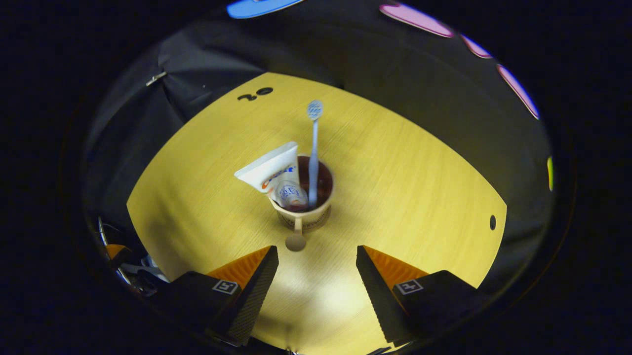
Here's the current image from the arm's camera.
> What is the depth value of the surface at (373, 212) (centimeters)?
The camera is 25.4 cm from the surface at (373, 212).
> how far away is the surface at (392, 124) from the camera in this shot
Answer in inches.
Somewhere near 13.3 in.
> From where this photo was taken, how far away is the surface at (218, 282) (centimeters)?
Depth: 6.4 cm.
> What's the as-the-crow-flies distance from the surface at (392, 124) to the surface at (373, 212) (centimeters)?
Somewhere around 25.3 cm.
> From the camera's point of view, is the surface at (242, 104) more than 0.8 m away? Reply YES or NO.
NO.
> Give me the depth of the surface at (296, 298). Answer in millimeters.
Maybe 192 mm.
